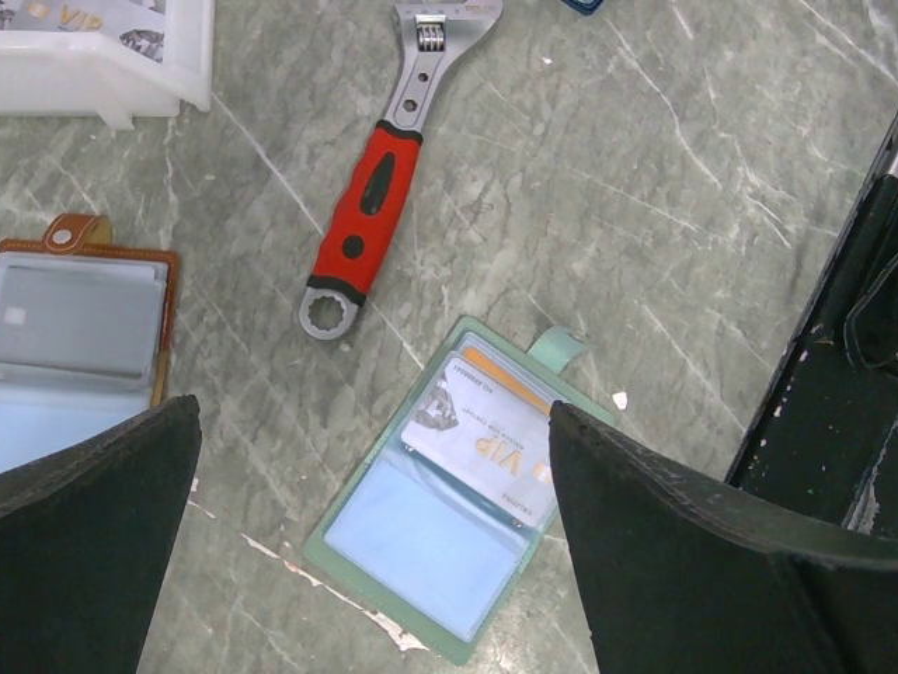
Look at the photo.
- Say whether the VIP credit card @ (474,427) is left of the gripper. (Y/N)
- N
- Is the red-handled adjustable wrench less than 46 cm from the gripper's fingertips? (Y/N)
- Y
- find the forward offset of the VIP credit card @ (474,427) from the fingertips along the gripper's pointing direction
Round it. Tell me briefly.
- 9 cm ahead.
